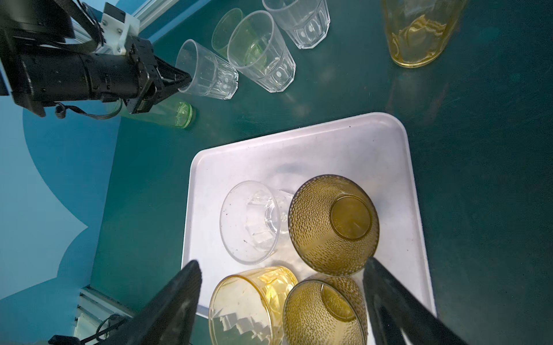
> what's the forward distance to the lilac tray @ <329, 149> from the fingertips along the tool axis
19.5 cm
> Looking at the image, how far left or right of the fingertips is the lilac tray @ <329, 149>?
Right by 7.4 cm
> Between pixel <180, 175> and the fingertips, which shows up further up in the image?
Pixel <180, 175>
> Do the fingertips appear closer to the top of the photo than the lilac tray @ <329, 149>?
No
